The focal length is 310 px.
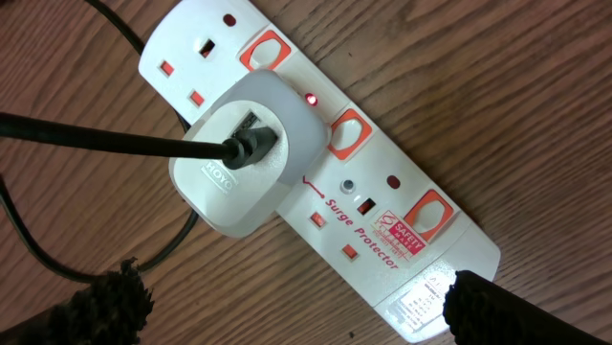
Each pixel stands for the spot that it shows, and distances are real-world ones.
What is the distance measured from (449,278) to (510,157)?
0.068 metres

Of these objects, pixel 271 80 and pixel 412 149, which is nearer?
pixel 271 80

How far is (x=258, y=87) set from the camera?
11.6 centimetres

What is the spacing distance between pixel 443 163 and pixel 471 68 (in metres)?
0.048

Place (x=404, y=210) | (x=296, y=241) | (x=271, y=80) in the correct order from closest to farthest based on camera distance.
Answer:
1. (x=271, y=80)
2. (x=404, y=210)
3. (x=296, y=241)

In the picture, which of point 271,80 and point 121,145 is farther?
point 271,80

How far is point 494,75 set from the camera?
0.492 ft

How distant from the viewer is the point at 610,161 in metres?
0.146

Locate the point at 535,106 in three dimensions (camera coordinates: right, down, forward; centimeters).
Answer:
(11.2, -3.1, 14.9)

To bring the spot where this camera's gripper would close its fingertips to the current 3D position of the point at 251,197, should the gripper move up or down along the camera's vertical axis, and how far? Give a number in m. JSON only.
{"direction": "up", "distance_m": 0.025}

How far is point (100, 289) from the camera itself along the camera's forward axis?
7.4 centimetres

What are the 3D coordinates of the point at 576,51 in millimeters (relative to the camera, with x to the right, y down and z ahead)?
(126, -55, 142)

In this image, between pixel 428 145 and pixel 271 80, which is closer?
pixel 271 80

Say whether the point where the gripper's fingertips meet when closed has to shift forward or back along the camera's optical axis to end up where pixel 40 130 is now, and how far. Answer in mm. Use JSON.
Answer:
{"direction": "back", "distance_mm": 33}

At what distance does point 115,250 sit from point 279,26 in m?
0.184

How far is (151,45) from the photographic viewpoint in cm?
15.3

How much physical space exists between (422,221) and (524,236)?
2.47 inches

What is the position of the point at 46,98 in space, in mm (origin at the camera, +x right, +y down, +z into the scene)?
(-170, -48, 203)

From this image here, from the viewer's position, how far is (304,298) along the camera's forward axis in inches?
7.54

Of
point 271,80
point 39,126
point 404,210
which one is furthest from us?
point 404,210

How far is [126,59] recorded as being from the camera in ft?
0.613

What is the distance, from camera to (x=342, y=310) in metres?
0.188

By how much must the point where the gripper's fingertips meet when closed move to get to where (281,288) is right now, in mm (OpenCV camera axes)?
(-13, 39, 99)

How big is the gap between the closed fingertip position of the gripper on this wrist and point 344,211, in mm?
60

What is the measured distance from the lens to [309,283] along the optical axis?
189 millimetres

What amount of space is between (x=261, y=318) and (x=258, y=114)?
145 millimetres

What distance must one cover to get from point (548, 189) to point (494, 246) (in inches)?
1.69
